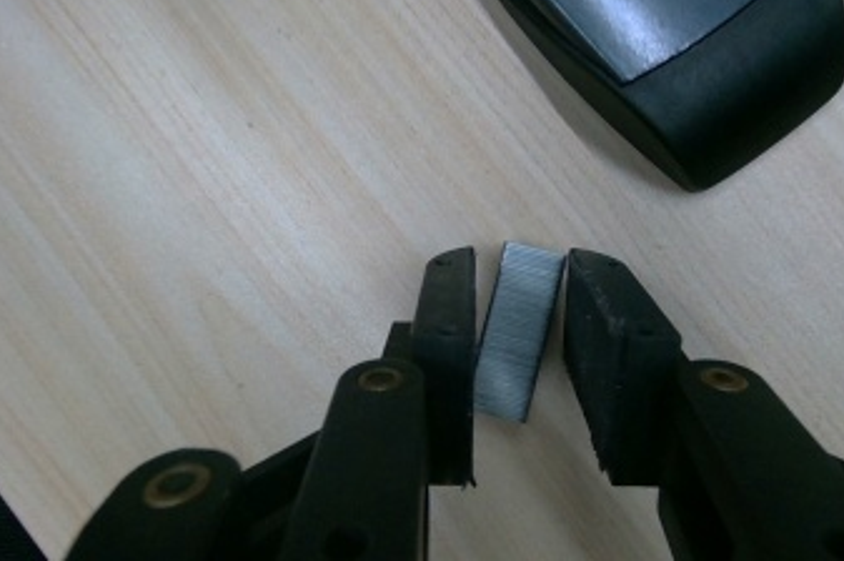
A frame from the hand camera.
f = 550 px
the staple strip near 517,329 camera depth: 9.4 centimetres.
